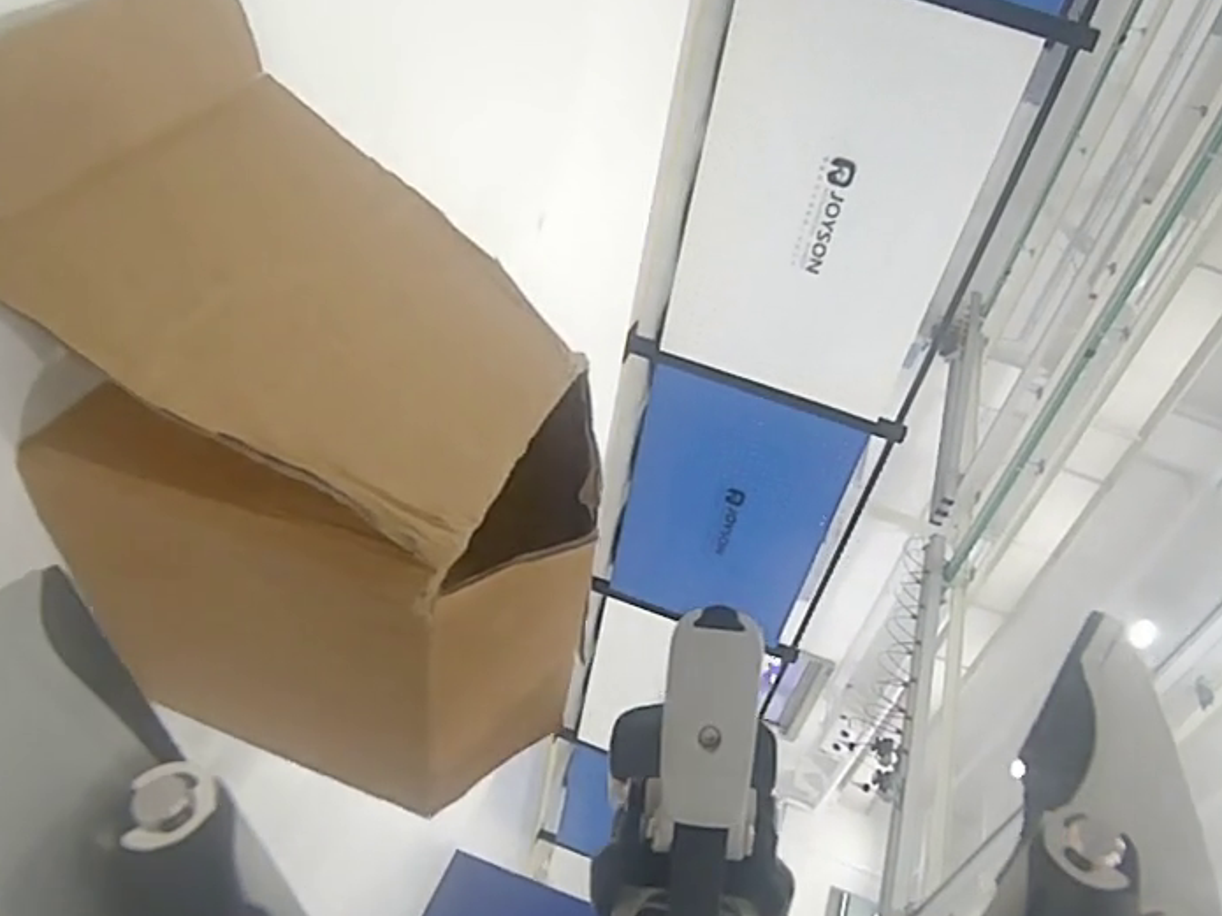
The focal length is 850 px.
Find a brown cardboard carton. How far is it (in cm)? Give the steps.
Location: (320, 510)
Opposite edges: (72, 6), (490, 767)
Size in the image = √((490 − 72)² + (767 − 6)²) = 868 px
Physical size ≈ 15.7 cm
Distance = focal length × physical size ÷ size in the image = 850 × 15.7 ÷ 868 = 15.4 cm
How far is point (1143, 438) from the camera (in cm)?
568.7
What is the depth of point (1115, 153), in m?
4.893
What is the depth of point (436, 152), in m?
0.250
